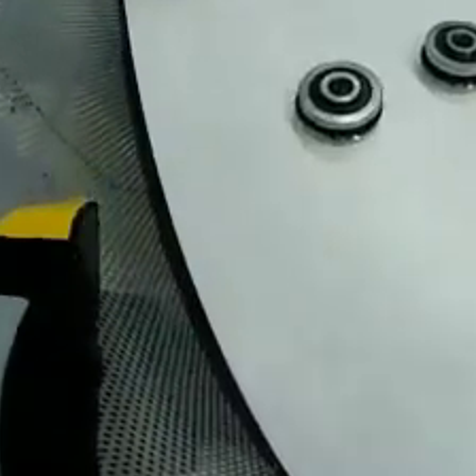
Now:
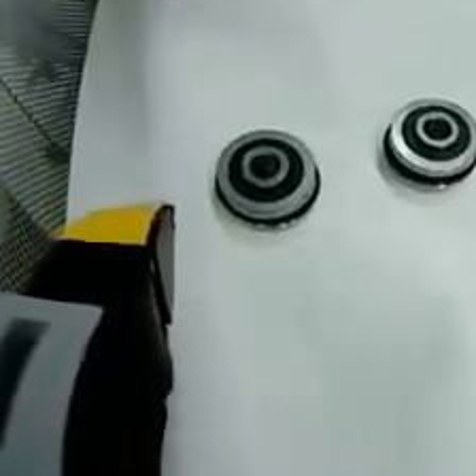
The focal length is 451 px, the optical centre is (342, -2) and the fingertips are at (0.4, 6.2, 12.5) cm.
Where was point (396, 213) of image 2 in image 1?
[440, 111]
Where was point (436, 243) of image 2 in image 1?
out of view
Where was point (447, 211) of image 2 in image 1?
out of view
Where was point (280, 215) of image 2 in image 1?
[360, 125]
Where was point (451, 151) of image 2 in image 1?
out of view
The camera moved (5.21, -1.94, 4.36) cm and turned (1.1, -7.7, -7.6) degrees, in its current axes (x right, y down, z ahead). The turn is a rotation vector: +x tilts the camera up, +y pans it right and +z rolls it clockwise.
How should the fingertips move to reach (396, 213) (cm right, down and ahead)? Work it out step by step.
In image 1: (440, 111)
Lens distortion: significant, but it mostly cancels in the depth
Without the rotation = (440, 111) rotated by (-1.1, 7.7, 7.6) degrees = (489, 141)
Shift in x = 489 - 396 = 93 px
Pixels from centre = 489 - 342 = 147 px
Depth = (focal length * move right - pixels from centre * move ahead) / shift = (451 * 5.21 - 147 * 4.36) / 93 = (2349.71 - 640.92) / 93 = 1708.79 / 93 = 18.4 cm
Right of the camera ≈ 2.4 cm
Down from the camera ≈ 9.6 cm
From the fingertips = (right, down, depth) - fingertips = (2.4, 9.6, 18.4) - (0.4, 6.2, 12.5) = (2.0, 3.4, 5.9) cm
Is that point where the fingertips would close? no
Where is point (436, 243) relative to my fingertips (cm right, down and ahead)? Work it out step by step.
In image 1: out of view, so can't triangulate
Depth by eye ≈ 16.3 cm
Right of the camera ≈ 3.9 cm
Down from the camera ≈ 10.1 cm
From the fingertips = (right, down, depth) - fingertips = (3.9, 10.1, 16.3) - (0.4, 6.2, 12.5) = (3.5, 3.9, 3.8) cm
Is that point where the fingertips would close? no
